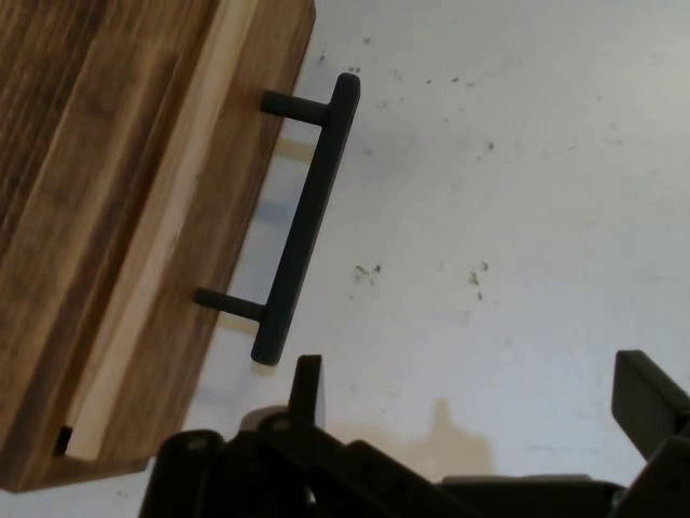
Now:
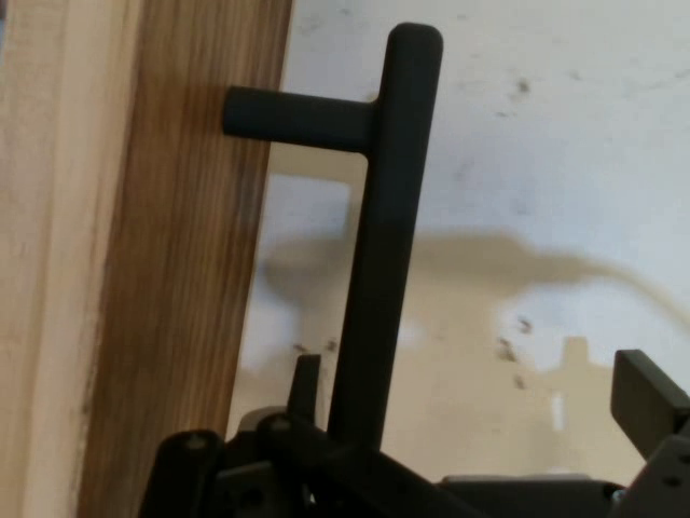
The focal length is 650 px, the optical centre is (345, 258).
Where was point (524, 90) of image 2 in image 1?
[493, 147]
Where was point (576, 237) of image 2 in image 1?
[514, 223]
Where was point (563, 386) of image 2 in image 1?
[501, 299]
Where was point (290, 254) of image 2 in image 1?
[360, 216]
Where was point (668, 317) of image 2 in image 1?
[559, 268]
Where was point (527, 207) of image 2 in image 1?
[490, 205]
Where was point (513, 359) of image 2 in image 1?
[476, 283]
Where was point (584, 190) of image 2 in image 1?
[520, 199]
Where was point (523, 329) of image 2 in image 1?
[483, 268]
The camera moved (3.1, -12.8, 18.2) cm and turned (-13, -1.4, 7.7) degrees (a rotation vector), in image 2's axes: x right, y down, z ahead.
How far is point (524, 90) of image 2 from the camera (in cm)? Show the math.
Same point in image 1: (493, 147)
Lens distortion: small
Corrected for the turn = (493, 147) rotated by (13, 1.4, -7.7) degrees = (493, -37)
Shift in y = -37 - 90 = -127 px
Pixels from centre = -37 - 258 = -295 px
Depth = (focal length · move down - pixels from centre · move ahead) / shift = (650 · (-12.8) - (-295) · 18.2) / (-127) = (-8320 - (-5369)) / (-127) = -2951 / (-127) = 23.2 cm
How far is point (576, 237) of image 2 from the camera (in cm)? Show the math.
Same point in image 1: (514, 223)
Lens distortion: small
Corrected for the turn = (514, 223) rotated by (13, 1.4, -7.7) degrees = (522, 45)
Shift in y = 45 - 237 = -192 px
Pixels from centre = 45 - 258 = -213 px
Depth = (focal length · move down - pixels from centre · move ahead) / shift = (650 · (-12.8) - (-213) · 18.2) / (-192) = (-8320 - (-3876.6)) / (-192) = -4443.4 / (-192) = 23.1 cm
